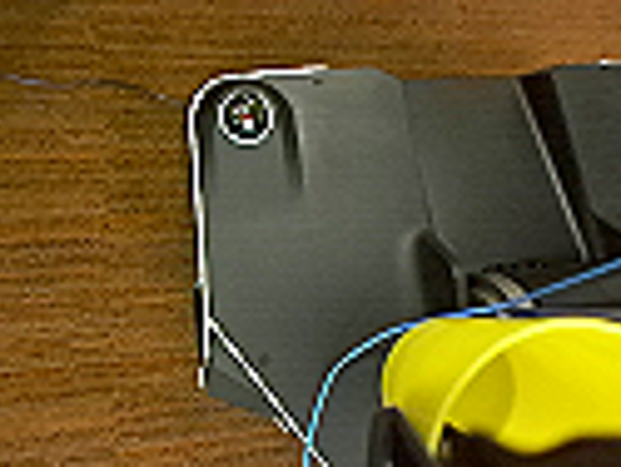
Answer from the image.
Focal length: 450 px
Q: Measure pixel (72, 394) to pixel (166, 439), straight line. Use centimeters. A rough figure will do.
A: Approx. 15 cm.
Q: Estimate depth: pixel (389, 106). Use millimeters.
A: Approx. 482 mm.
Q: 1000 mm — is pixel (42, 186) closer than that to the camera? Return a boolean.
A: True
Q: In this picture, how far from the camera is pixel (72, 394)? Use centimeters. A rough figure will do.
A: Approx. 66 cm.
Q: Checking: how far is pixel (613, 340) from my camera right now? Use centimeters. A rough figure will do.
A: Approx. 13 cm.
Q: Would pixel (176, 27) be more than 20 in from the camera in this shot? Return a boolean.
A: True
